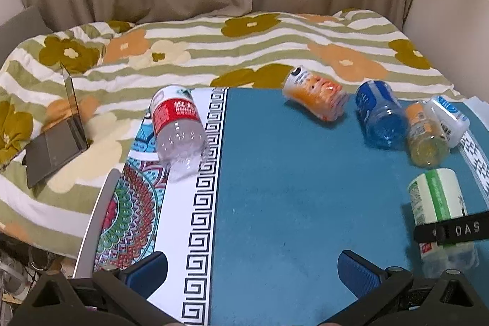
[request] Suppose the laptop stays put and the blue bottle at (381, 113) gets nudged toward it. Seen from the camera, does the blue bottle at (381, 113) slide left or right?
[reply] left
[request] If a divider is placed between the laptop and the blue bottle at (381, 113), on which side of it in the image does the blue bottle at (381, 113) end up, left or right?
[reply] right
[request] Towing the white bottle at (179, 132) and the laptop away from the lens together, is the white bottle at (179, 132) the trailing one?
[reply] yes
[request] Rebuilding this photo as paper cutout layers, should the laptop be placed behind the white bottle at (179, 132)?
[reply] yes
